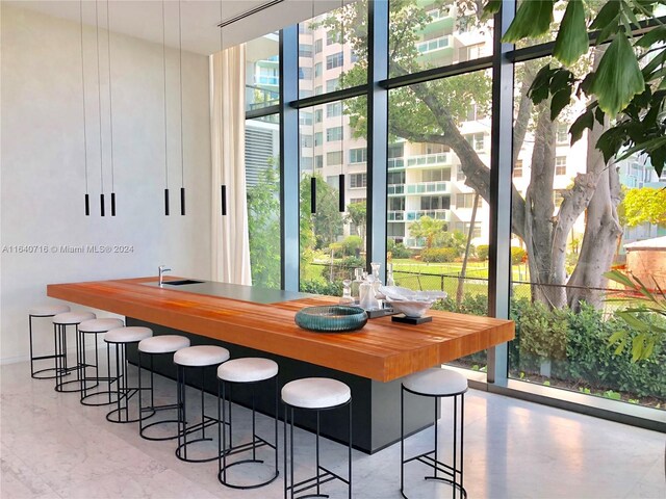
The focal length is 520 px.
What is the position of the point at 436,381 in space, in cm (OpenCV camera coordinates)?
(54, 69, 273)

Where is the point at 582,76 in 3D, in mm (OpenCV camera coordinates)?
(2060, -1432, 4328)

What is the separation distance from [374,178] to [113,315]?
356 centimetres

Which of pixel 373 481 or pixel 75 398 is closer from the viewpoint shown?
pixel 373 481

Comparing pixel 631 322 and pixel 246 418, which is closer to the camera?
pixel 631 322

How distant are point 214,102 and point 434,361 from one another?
538 cm

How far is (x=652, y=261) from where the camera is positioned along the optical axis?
3.79 meters

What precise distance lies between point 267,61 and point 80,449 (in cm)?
507

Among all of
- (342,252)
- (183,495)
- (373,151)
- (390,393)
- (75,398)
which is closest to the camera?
(183,495)

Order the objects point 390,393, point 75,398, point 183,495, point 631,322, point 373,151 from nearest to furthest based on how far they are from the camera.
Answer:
point 631,322 < point 183,495 < point 390,393 < point 75,398 < point 373,151

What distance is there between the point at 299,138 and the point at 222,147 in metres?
1.15

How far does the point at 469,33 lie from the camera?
482 cm

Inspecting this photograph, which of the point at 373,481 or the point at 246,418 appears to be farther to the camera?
the point at 246,418

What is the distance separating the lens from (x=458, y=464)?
3.12m

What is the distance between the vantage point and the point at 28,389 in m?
4.50

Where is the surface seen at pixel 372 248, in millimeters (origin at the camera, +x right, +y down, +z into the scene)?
(385, -5, 5172)

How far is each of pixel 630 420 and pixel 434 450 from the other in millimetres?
1677

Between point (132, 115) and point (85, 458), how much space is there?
13.9 ft

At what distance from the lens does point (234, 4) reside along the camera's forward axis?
517cm

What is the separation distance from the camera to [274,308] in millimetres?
3760

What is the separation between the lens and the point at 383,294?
131 inches

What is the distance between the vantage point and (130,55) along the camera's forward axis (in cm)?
617

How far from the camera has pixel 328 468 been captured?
3.02m
